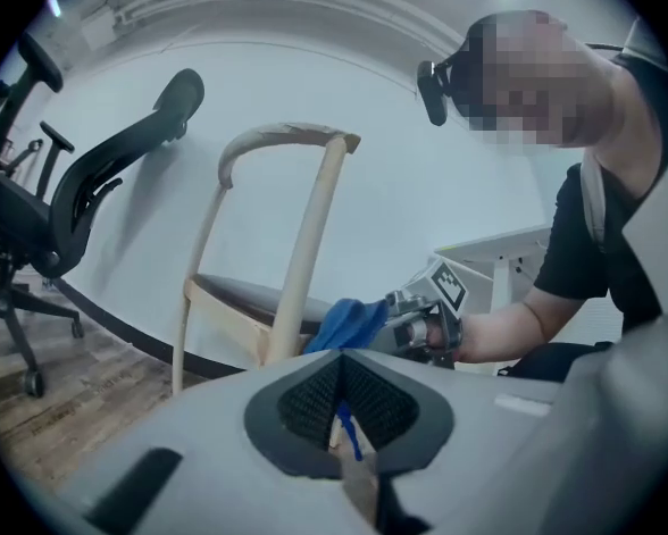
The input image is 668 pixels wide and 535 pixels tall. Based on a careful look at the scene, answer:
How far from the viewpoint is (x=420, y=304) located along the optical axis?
181 mm

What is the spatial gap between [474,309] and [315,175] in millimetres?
1215

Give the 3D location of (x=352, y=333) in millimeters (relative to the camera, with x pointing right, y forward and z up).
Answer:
(16, 138, -56)

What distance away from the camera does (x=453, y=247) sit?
661 mm

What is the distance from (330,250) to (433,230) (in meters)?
0.604

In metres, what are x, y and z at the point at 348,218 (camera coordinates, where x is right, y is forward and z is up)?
(0.062, 0.730, 0.214)

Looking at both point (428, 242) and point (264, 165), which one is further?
point (428, 242)

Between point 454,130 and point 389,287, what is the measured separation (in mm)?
1627

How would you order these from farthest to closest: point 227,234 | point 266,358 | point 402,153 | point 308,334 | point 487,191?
point 487,191, point 402,153, point 227,234, point 308,334, point 266,358

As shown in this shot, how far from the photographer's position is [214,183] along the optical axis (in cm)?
60.2

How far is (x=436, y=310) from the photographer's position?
179 mm

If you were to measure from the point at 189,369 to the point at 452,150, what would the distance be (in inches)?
81.56

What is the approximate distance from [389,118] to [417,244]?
2.826ft

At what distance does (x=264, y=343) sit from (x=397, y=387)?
0.509ft

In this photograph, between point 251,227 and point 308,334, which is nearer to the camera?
point 308,334

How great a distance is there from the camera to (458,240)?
2.990 feet

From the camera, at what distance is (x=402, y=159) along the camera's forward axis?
85.9 centimetres

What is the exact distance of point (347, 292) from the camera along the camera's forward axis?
2.285 feet

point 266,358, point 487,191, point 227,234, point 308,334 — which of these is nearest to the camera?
point 266,358

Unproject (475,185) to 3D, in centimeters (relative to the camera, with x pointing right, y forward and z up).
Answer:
(112.8, 106.0, 66.0)

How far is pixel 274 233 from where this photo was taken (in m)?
0.648

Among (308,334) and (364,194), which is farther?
(364,194)

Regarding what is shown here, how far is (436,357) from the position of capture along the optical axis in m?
0.169
